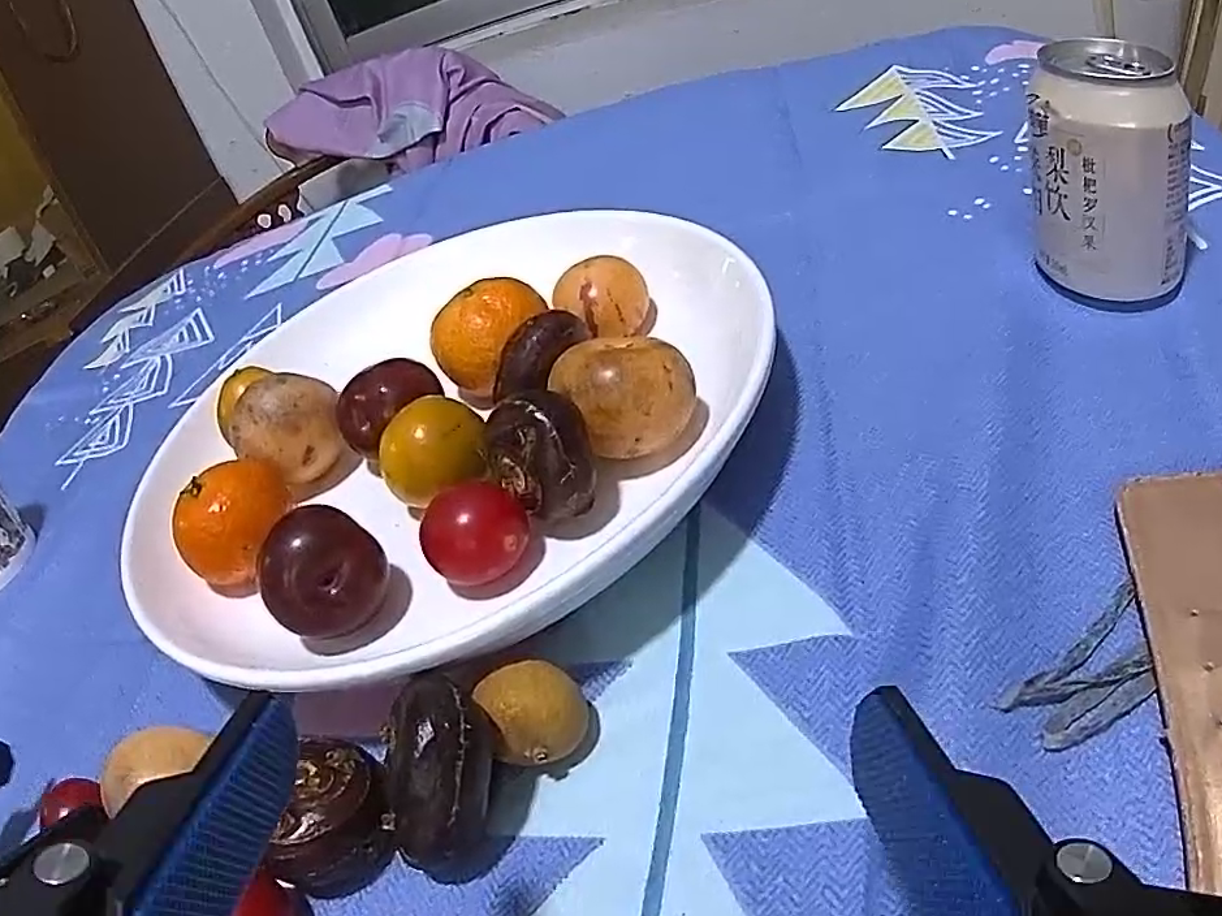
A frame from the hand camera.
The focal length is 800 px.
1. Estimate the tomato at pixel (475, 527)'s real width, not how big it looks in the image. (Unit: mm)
approx. 31 mm
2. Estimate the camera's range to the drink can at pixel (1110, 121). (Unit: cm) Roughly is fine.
approx. 20 cm
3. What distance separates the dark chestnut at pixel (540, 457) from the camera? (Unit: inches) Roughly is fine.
approx. 9 in
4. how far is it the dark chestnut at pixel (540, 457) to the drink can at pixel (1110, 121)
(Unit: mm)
approx. 219 mm
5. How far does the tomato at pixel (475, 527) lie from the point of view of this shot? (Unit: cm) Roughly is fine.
approx. 22 cm
